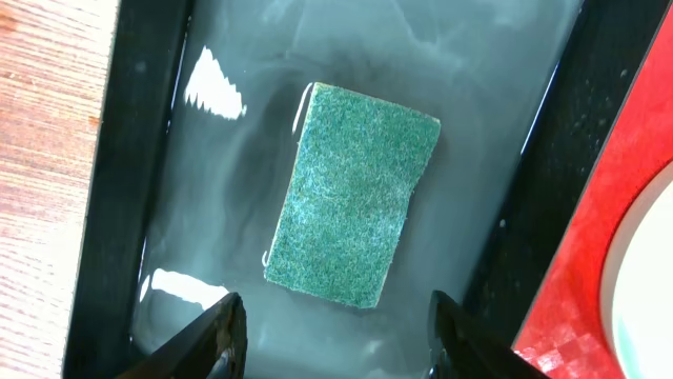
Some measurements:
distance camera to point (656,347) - 7.4 in
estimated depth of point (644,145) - 6.6 in
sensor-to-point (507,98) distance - 6.4 in
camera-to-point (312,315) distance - 7.3 in
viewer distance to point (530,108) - 6.4 in
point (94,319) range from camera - 6.1 in
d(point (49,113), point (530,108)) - 9.2 in
